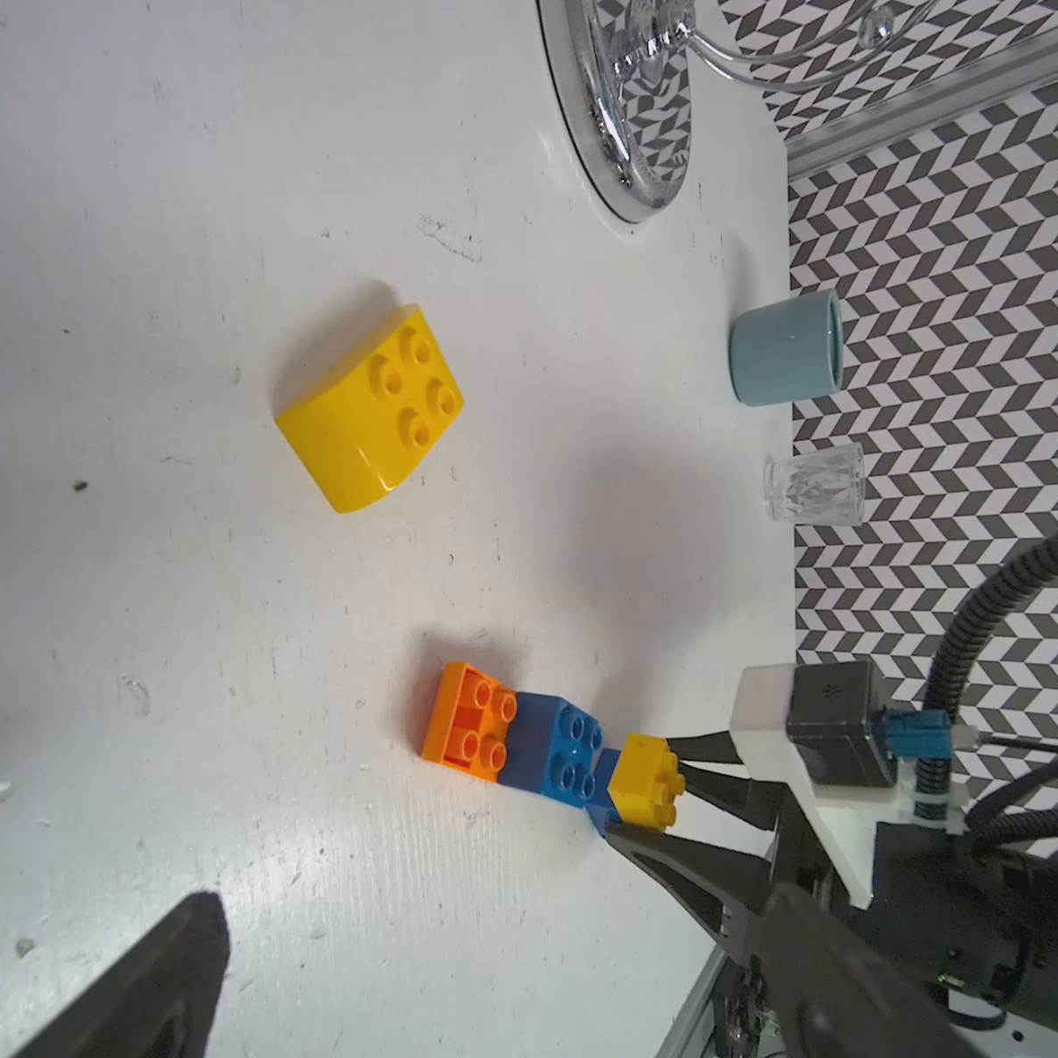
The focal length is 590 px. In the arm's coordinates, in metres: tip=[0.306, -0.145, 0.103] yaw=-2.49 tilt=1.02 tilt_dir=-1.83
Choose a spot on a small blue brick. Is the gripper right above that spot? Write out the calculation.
Small blue brick: at (557, 733)
Spot straight below the gripper: (190, 798)
Error right in the picture ≈ 0.114 m
Error up in the picture ≈ 0.002 m
Picture right, in the arm's axes = (cos(yaw), sin(yaw)) = (cos(-2.49), sin(-2.49)) = (-0.795, -0.606)
Picture up, in the arm's axes = (-sin(yaw), cos(yaw)) = (0.606, -0.795)
Move = error right · picture right + error up · picture up = 0.114 · (-0.795, -0.606) + 0.002 · (0.606, -0.795) = (-0.089, -0.071) m
New position = tip + move = (0.306, -0.145) + (-0.089, -0.071) = (0.217, -0.216) m
Distance to move = √((-0.089)² + (-0.071)²) = 0.114 m
Lined up (within 0.02 m)? 0.114 ≥ 0.02, so no
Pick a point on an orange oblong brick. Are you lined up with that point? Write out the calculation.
Orange oblong brick: at (475, 707)
Spot straight below the gripper: (190, 798)
Error right in the picture ≈ 0.088 m
Error up in the picture ≈ 0.012 m
Picture right, in the arm's axes = (cos(yaw), sin(yaw)) = (cos(-2.49), sin(-2.49)) = (-0.795, -0.606)
Picture up, in the arm's axes = (-sin(yaw), cos(yaw)) = (0.606, -0.795)
Move = error right · picture right + error up · picture up = 0.088 · (-0.795, -0.606) + 0.012 · (0.606, -0.795) = (-0.063, -0.063) m
New position = tip + move = (0.306, -0.145) + (-0.063, -0.063) = (0.243, -0.208) m
Distance to move = √((-0.063)² + (-0.063)²) = 0.089 m
Lined up (within 0.02 m)? 0.089 ≥ 0.02, so no
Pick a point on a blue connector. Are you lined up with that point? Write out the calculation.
Blue connector: at (916, 729)
Spot straight below the gripper: (190, 798)
Error right in the picture ≈ 0.175 m
Error up in the picture ≈ 0.006 m
Picture right, in the arm's axes = (cos(yaw), sin(yaw)) = (cos(-2.49), sin(-2.49)) = (-0.795, -0.606)
Picture up, in the arm's axes = (-sin(yaw), cos(yaw)) = (0.606, -0.795)
Move = error right · picture right + error up · picture up = 0.175 · (-0.795, -0.606) + 0.006 · (0.606, -0.795) = (-0.135, -0.111) m
New position = tip + move = (0.306, -0.145) + (-0.135, -0.111) = (0.171, -0.256) m
Distance to move = √((-0.135)² + (-0.111)²) = 0.175 m
Lined up (within 0.02 m)? 0.175 ≥ 0.02, so no
